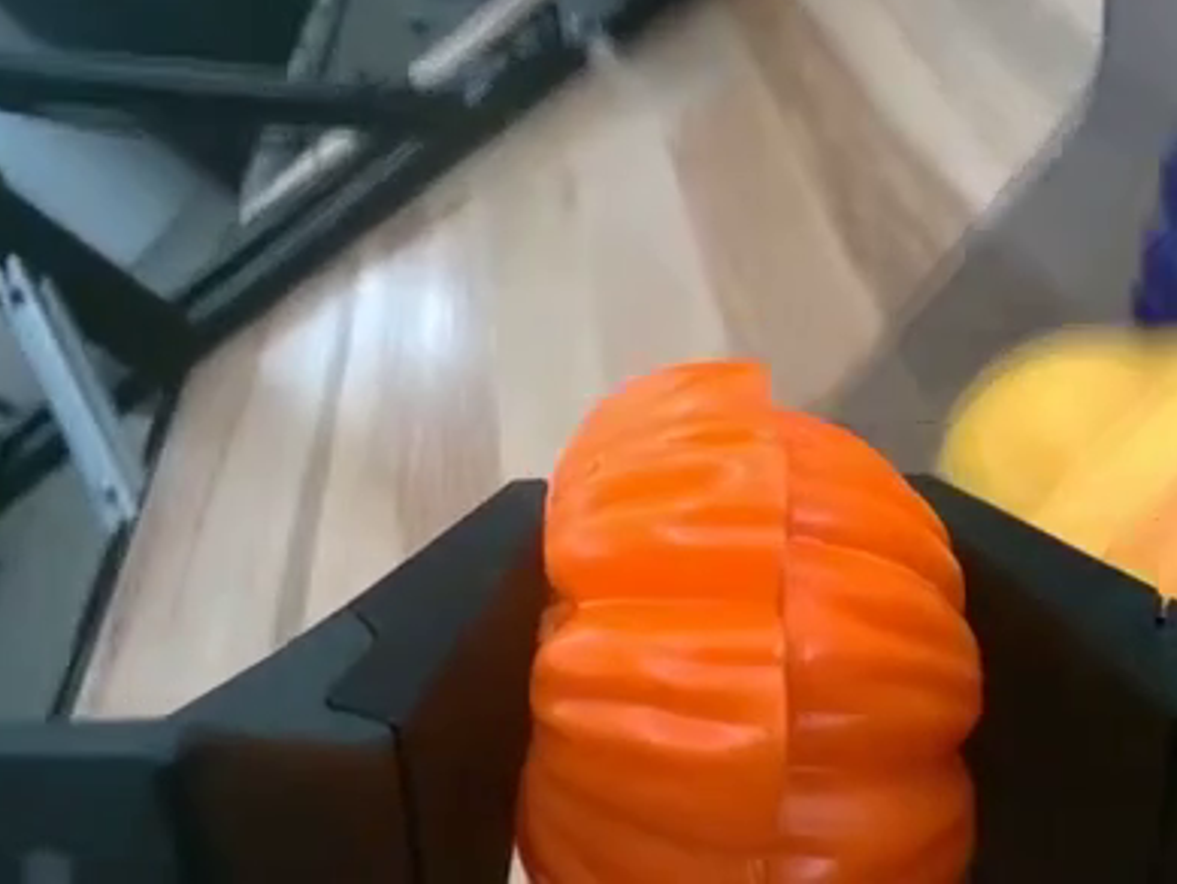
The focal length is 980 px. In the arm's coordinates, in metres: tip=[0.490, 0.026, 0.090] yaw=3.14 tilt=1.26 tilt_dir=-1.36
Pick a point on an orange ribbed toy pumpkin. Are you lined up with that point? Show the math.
Orange ribbed toy pumpkin: pixel (754, 628)
Going straight down, the gripper lands at: (724, 509)
Gap right in the picture ~ 0.014 m
Gap up in the picture ~ -0.031 m
Picture right, in the arm's axes = (cos(yaw), sin(yaw)) = (cos(3.14), sin(3.14)) = (-1.000, 0.002)
Picture up, in the arm's axes = (-sin(yaw), cos(yaw)) = (-0.002, -1.000)
Move = gap right * picture right + gap up * picture up = 0.014 * (-1.000, 0.002) + (-0.031) * (-0.002, -1.000) = (-0.014, 0.031) m
Target = tip + move = (0.490, 0.026) + (-0.014, 0.031) = (0.476, 0.057) m
Distance to move = sqrt((-0.014)**2 + 0.031**2) = 0.034 m
Lined up (within 0.02 m)? 0.034 >= 0.02, so no
